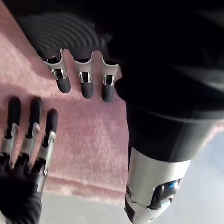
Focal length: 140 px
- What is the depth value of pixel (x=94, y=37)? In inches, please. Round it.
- approximately 3 in
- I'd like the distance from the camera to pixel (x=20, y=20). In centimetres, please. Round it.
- approximately 7 cm
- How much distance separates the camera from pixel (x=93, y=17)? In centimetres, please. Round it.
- approximately 6 cm
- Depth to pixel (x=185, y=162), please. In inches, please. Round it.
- approximately 3 in
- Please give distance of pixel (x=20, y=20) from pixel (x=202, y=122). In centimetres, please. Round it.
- approximately 9 cm
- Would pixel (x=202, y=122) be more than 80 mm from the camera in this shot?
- no
